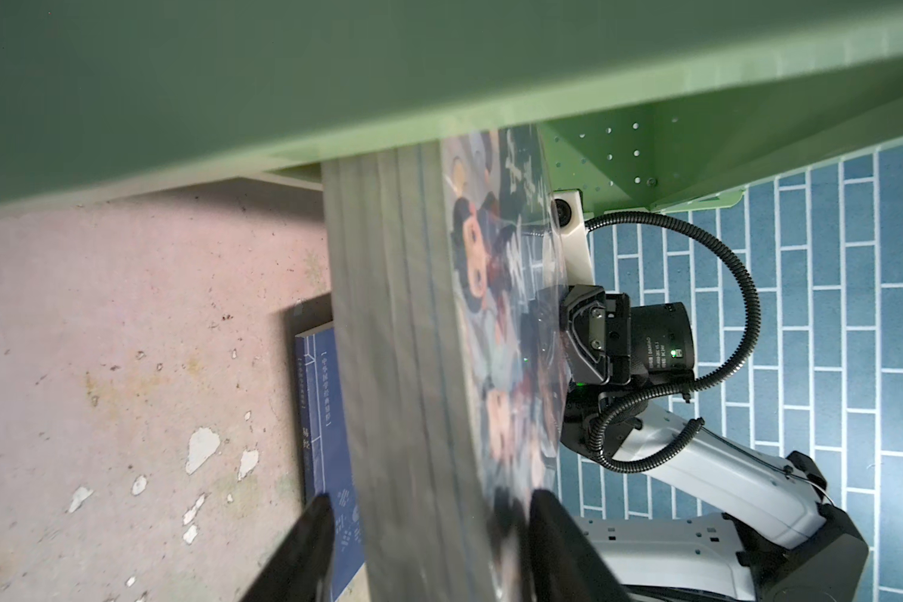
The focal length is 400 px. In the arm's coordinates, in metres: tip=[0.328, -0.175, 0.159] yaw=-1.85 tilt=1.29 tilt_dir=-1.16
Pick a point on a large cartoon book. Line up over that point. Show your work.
Large cartoon book: at (447, 269)
Spot straight below the gripper: (34, 461)
Gap right in the image ≈ -0.033 m, ignoring height (the point only appears right of the landing spot because of the viewpoint)
Gap up in the image ≈ 0.046 m
Image right, in the arm's axes = (cos(yaw), sin(yaw)) = (cos(-1.85), sin(-1.85)) = (-0.276, -0.961)
Image up, in the arm's axes = (-sin(yaw), cos(yaw)) = (0.961, -0.276)
Move = gap right * image right + gap up * image up = -0.033 * (-0.276, -0.961) + 0.046 * (0.961, -0.276) = (0.053, 0.019) m
New position = tip + move = (0.328, -0.175) + (0.053, 0.019) = (0.381, -0.156) m
Distance to move = sqrt(0.053^2 + 0.019^2) = 0.056 m
Lined up before the move (within 0.02 m)? 0.056 >= 0.02, so no
